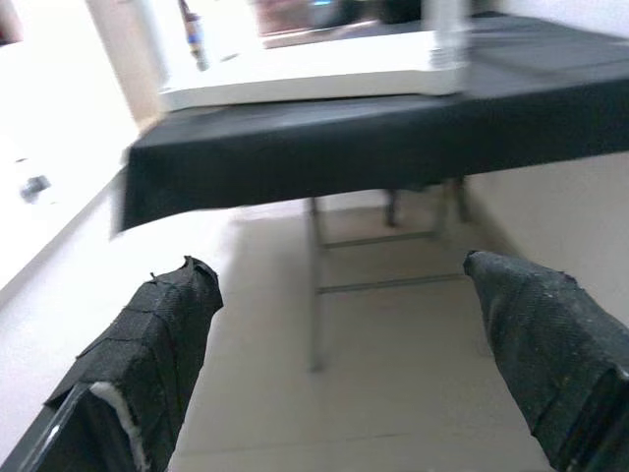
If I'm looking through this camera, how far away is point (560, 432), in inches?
Somewhere near 2.7 in.
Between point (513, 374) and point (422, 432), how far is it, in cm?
Looks like 84.2 cm.
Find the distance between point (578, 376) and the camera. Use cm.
6.5 cm or so.
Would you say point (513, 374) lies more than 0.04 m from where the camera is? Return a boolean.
true
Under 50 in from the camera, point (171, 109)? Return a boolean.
true
